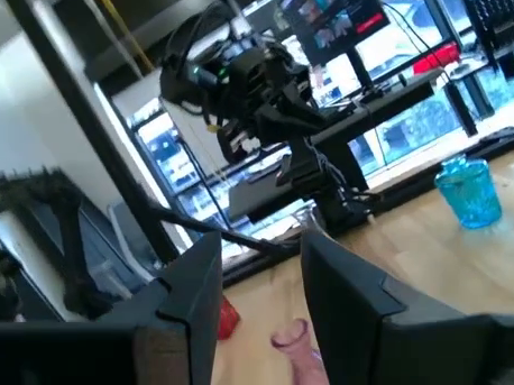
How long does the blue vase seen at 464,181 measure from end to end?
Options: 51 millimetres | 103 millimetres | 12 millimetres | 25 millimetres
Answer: 103 millimetres
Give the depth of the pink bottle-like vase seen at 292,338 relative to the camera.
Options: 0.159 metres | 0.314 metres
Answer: 0.314 metres
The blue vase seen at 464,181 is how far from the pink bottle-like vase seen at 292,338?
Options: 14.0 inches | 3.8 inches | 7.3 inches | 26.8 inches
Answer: 14.0 inches
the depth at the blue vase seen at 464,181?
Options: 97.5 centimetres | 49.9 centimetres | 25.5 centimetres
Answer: 49.9 centimetres
